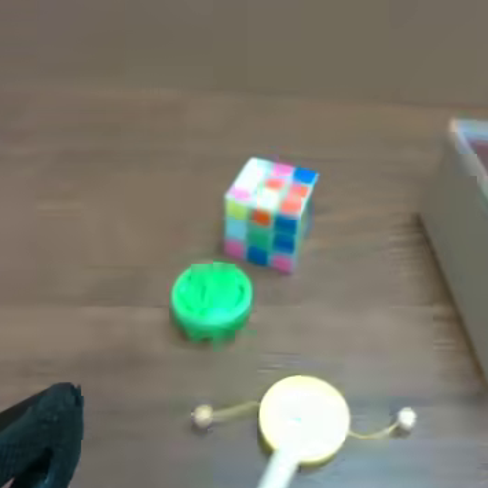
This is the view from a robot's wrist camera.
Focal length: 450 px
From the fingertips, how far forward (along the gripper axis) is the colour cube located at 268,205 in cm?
22.2 centimeters
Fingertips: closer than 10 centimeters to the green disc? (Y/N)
N
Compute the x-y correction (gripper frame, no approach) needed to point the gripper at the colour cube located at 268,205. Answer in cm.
2.3 centimeters left, 3.8 centimeters down
